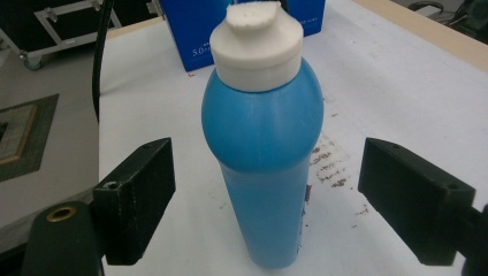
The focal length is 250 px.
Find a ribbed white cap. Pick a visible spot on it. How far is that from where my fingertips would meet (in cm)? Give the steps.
Where the fingertips would meet: at (263, 152), depth ≈ 11.2 cm
Ribbed white cap: at (257, 46), depth ≈ 7.7 cm
Ahead = object depth - fingertip depth = 7.7 - 11.2 = -3.5 cm
Right of the fingertips ≈ -0.5 cm
Down from the fingertips ≈ -3.5 cm
Total distance = sqrt(ahead^2 + right^2 + down^2) = sqrt((-3.5)^2 + (-0.5)^2 + (-3.5)^2) = 5.0 cm
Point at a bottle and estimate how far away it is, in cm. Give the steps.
Pixel: (265, 167)
Edge pixels: (202, 126), (317, 140)
Apparent span = sqrt((317 - 202)^2 + (140 - 126)^2) = 116 px
Real span ≈ 4.5 cm
Depth = focal length * real span / apparent span = 250 * 4.5 / 116 = 9.7 cm
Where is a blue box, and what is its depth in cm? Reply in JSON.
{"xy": [196, 29], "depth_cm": 35.9}
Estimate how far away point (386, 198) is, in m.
0.09
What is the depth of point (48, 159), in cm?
125.1
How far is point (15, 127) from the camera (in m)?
1.39
